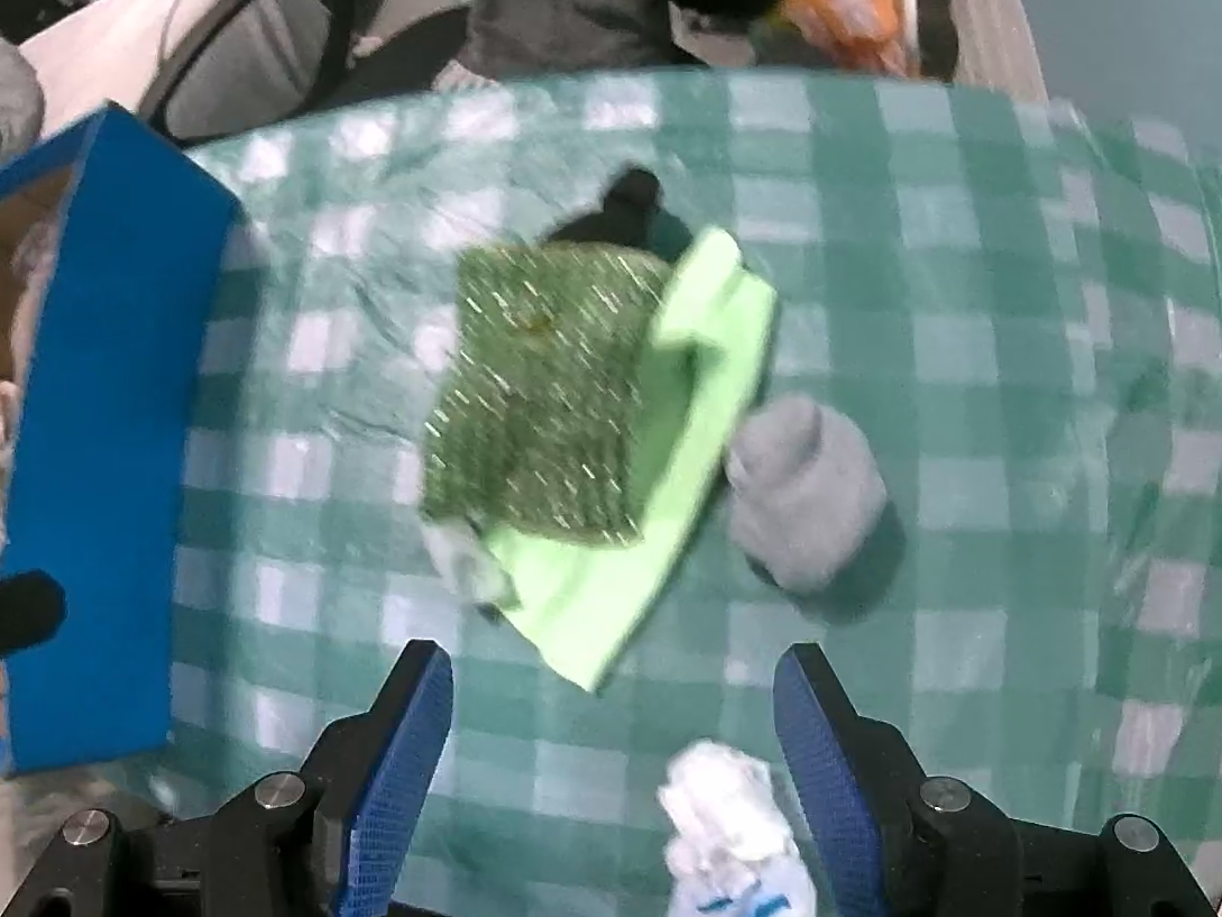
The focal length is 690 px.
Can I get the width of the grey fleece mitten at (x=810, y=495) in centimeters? 5.6 centimetres
